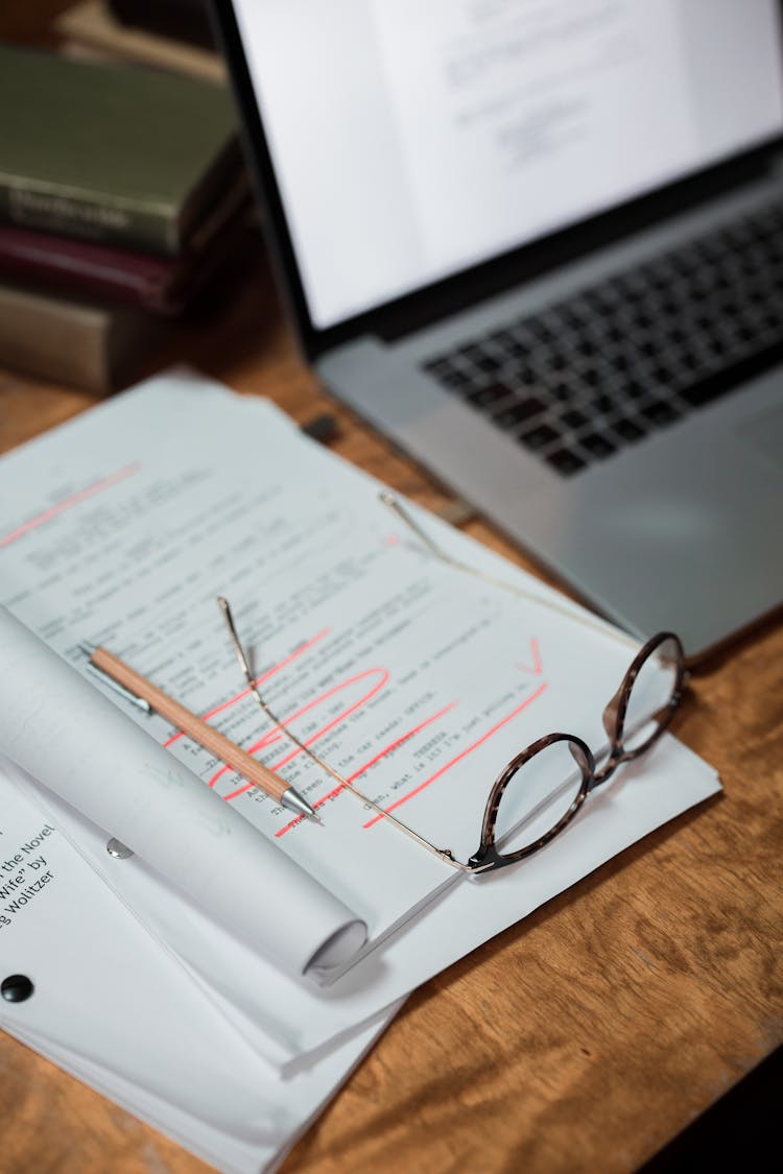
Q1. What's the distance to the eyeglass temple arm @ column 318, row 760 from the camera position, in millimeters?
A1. 711 millimeters

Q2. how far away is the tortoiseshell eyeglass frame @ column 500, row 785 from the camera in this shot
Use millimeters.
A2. 671 millimeters

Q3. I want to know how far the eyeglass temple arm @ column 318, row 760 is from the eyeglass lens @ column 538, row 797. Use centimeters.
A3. 8.9 centimeters

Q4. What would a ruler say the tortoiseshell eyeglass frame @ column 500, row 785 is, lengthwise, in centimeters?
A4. 16.0 centimeters

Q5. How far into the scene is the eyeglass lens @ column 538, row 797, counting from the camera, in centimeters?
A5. 70.0 centimeters

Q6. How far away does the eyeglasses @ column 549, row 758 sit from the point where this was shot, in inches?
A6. 28.2 inches

